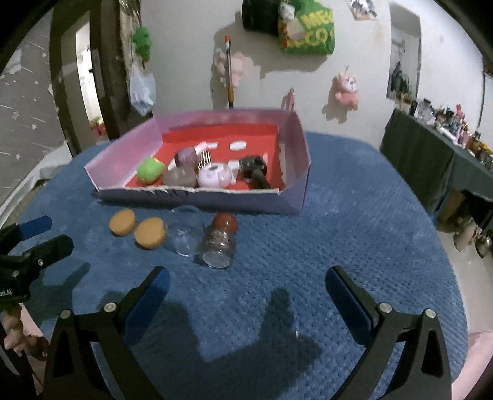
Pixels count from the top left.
When the small red-capped jar is the comparison point, does the green toy sit farther from the camera or closer to it?
A) closer
B) farther
=> B)
Is the small red-capped jar narrow enough for a parallel gripper with a 1 cm stroke?
A) Yes
B) No
=> B)
To place the white case at (214, 178) at the small red-capped jar, would a person move it down or up in the picture?
A) down
B) up
=> A)
relative to the small red-capped jar, is the green toy down or up in the photo
A) down
B) up
=> B)
